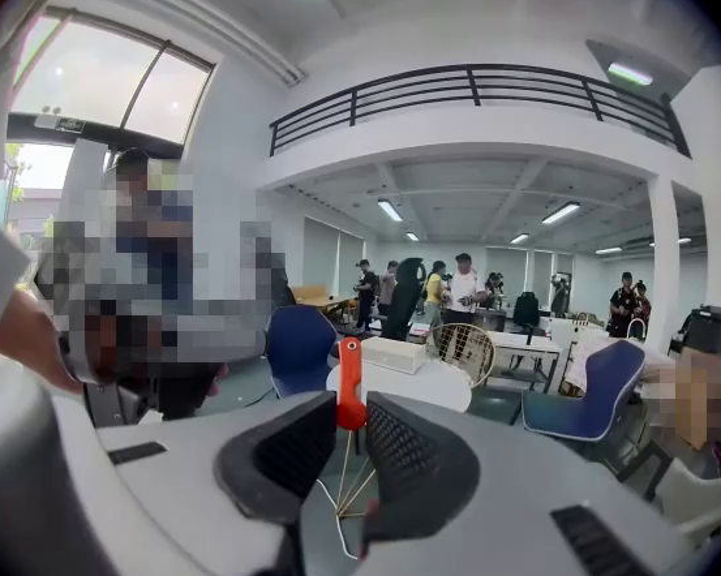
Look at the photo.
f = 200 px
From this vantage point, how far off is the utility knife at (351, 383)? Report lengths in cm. 11.4
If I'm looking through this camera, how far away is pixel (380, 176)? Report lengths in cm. 294.8
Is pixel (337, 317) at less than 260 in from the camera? yep
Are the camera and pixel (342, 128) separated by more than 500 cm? nope
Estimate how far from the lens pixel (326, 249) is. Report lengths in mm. 4762
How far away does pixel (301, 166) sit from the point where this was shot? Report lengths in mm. 2330
